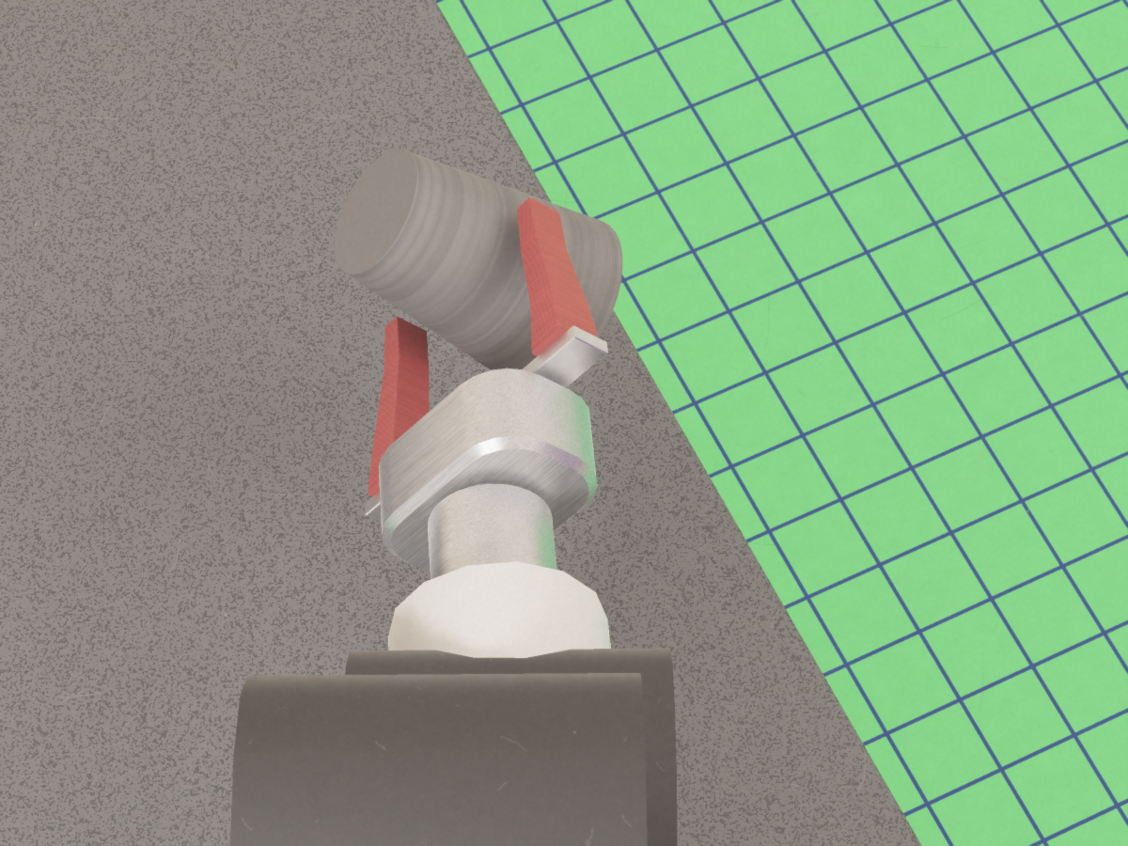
### What's the camera depth reading for the point at (773, 206)?
2.19 meters

### Give me the difference in range between the point at (1009, 362) and the cup at pixel (462, 254), the first being farther.
0.90 meters

### Which is further into the scene, the point at (697, 105) or the point at (588, 399)?
the point at (697, 105)

### Estimate the distance between the camera and the point at (467, 548).
1.15 meters

